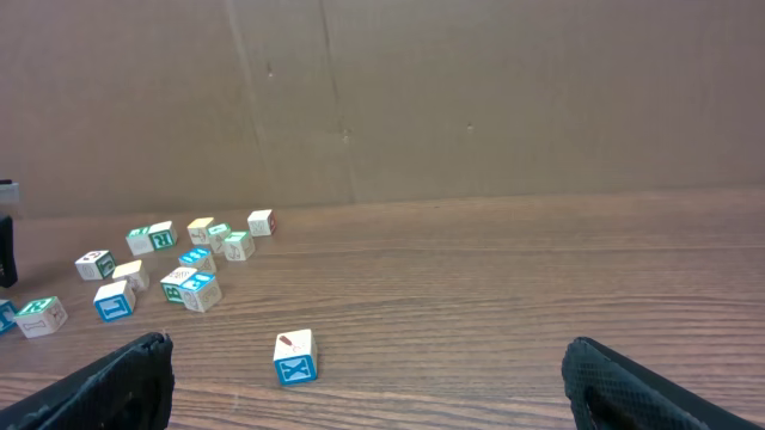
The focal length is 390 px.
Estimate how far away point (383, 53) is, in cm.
54.8
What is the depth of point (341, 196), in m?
0.656
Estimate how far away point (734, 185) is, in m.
0.543
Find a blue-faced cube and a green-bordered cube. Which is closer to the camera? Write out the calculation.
Blue-faced cube: pixel (200, 288), depth ≈ 42.2 cm
Green-bordered cube: pixel (97, 264), depth ≈ 51.5 cm
Depths: 42.2 < 51.5
Closer to the camera: blue-faced cube
